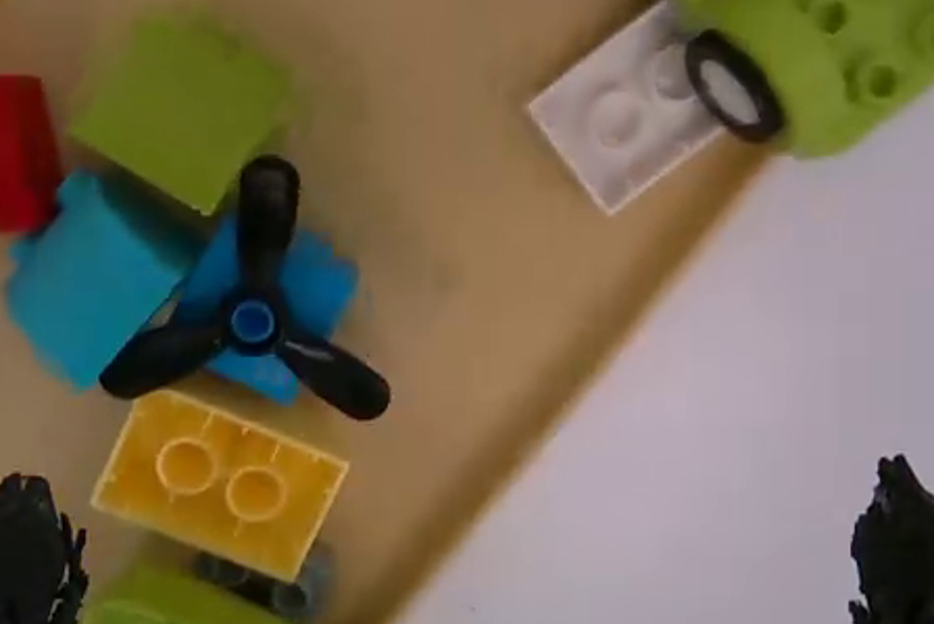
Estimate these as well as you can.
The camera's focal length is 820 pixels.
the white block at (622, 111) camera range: 7.3 inches.
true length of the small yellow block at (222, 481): 1.9 inches.
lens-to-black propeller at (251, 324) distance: 6.6 inches.
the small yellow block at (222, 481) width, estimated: 1.2 inches.
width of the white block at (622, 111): 1.4 inches.
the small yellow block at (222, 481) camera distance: 7.1 inches.
